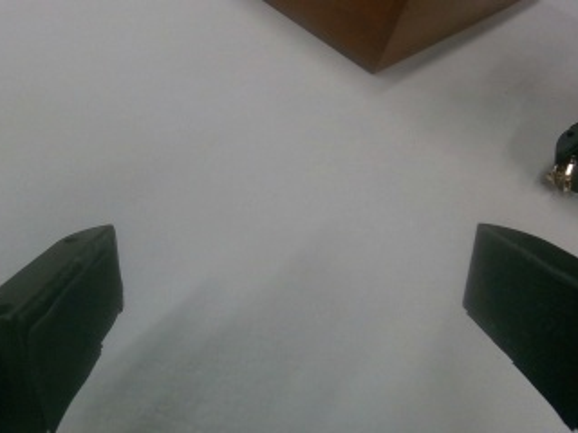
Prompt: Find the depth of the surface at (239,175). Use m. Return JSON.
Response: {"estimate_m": 0.168}

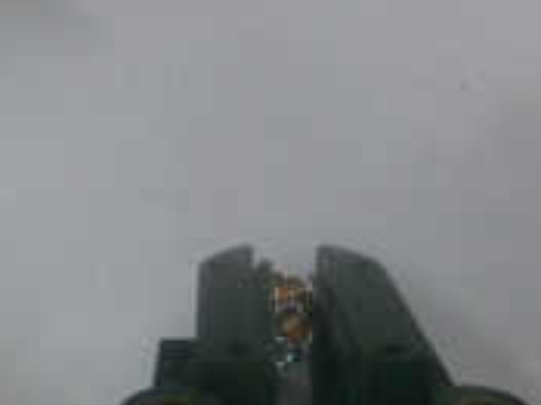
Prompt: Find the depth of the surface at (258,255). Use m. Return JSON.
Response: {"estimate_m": 0.131}

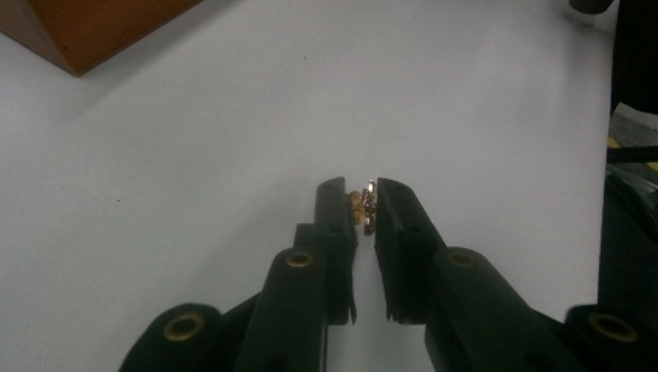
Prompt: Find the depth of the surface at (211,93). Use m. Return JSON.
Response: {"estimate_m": 0.138}

